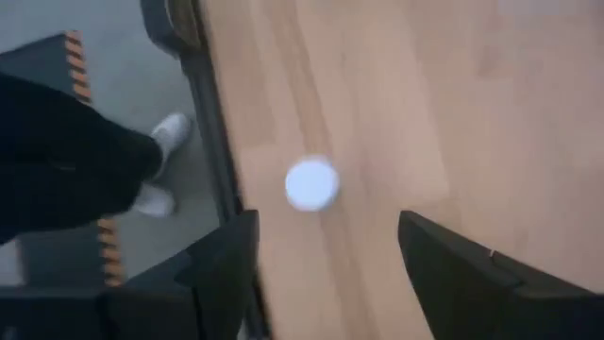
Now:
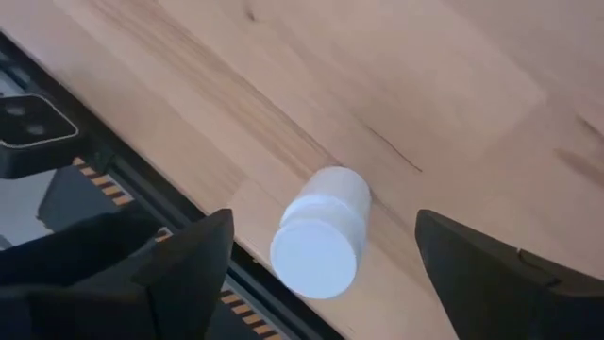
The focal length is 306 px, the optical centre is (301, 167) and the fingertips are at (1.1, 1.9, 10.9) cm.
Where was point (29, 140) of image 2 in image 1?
[177, 27]
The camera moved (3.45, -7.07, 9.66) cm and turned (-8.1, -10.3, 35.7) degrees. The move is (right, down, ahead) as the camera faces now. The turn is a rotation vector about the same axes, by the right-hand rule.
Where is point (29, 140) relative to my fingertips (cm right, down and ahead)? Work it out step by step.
Match in image 1: (177, 27)
Lens distortion: small
With the camera's turn undone = (177, 27) rotated by (8.1, 10.3, -35.7) degrees = (161, 70)
Shift in x = 161 - 29 = 132 px
Pixels from centre = 161 - 301 = -140 px
Depth = (focal length * move right - pixels from centre * move ahead) / shift = (306 * 3.45 - (-140) * 9.66) / 132 = (1055.7 - (-1352.4)) / 132 = 2408.1 / 132 = 18.2 cm
Right of the camera: about -16.4 cm
Down from the camera: about -1.6 cm
Offset = (right, down, depth) - fingertips = (-16.4, -1.6, 18.2) - (1.1, 1.9, 10.9) = (-17.5, -3.5, 7.3) cm
If I closed now, would that point be between the fingertips? no
